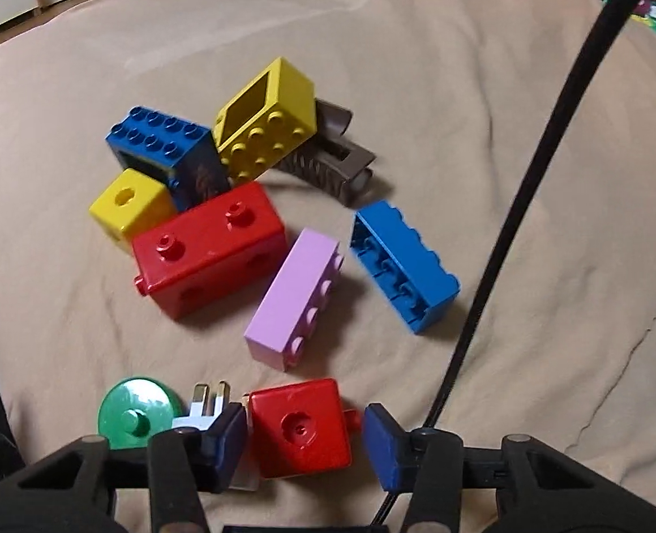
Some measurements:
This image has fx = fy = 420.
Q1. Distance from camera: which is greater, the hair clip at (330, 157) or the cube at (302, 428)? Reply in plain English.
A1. Of the two, the hair clip at (330, 157) and the cube at (302, 428), the farther is the hair clip.

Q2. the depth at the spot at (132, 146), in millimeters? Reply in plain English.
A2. In this image, the depth of the spot at (132, 146) is roughly 209 millimeters.

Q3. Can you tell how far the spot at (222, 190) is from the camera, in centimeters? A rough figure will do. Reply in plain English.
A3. The spot at (222, 190) is at a depth of 24 centimeters.

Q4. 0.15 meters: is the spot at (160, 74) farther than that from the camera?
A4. Yes.

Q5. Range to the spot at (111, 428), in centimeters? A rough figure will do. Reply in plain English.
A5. From the lens, the spot at (111, 428) is about 17 centimeters away.

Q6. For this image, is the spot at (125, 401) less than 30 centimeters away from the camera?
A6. Yes.

